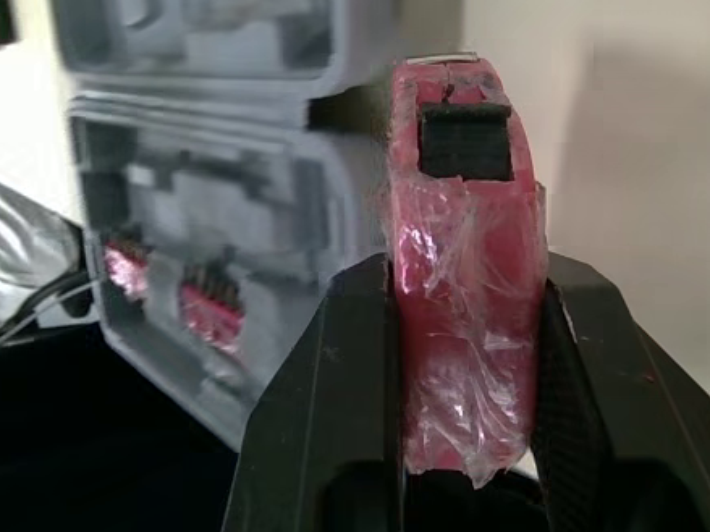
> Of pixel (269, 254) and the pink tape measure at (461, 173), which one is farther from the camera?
pixel (269, 254)
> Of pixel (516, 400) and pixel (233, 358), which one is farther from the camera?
pixel (233, 358)
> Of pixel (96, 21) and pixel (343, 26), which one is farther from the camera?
pixel (96, 21)
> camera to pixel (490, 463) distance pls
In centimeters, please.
7.9cm
